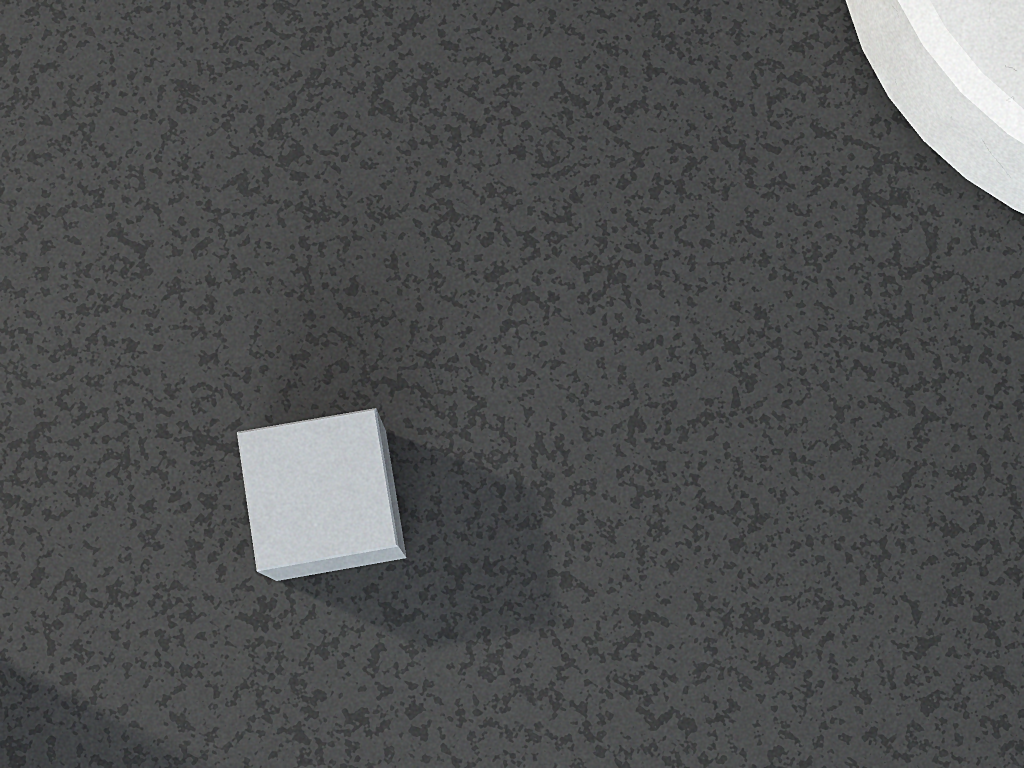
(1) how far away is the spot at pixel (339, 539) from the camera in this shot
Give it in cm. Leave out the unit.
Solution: 28.6
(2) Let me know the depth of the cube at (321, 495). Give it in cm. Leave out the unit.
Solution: 28.7
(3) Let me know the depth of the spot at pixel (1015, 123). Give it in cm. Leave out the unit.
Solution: 29.8
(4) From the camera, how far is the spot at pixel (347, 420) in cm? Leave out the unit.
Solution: 29.0
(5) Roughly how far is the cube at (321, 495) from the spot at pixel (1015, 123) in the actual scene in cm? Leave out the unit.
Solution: 15.5
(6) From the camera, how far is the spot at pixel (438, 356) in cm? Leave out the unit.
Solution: 32.1
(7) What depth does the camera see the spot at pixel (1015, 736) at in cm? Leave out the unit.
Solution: 30.6
